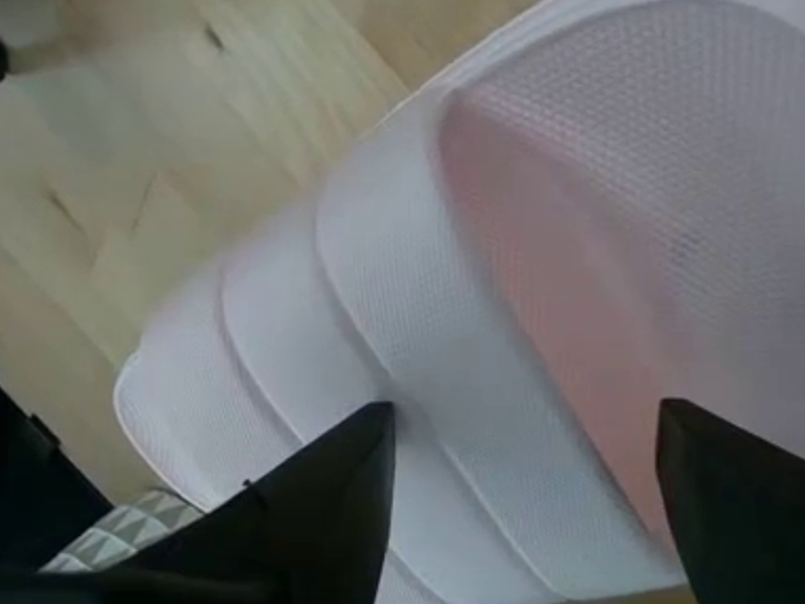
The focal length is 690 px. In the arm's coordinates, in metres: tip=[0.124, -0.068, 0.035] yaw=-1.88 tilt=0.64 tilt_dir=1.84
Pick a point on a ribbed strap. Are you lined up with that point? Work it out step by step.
Ribbed strap: at (307, 385)
Going straight down, the gripper lands at: (532, 413)
Gap right in the picture ~ -0.039 m
Gap up in the picture ~ -0.005 m (as if seen from straight overhead; perspective puts the point's pixel above the landing spot)
Picture right, in the arm's axes = (cos(yaw), sin(yaw)) = (cos(-1.88), sin(-1.88)) = (-0.304, -0.953)
Picture up, in the arm's axes = (-sin(yaw), cos(yaw)) = (0.953, -0.304)
Move = gap right * picture right + gap up * picture up = -0.039 * (-0.304, -0.953) + (-0.005) * (0.953, -0.304) = (0.007, 0.039) m
New position = tip + move = (0.124, -0.068) + (0.007, 0.039) = (0.131, -0.029) m
Distance to move = sqrt(0.007**2 + 0.039**2) = 0.040 m
Lined up (within 0.02 m)? 0.040 >= 0.02, so no
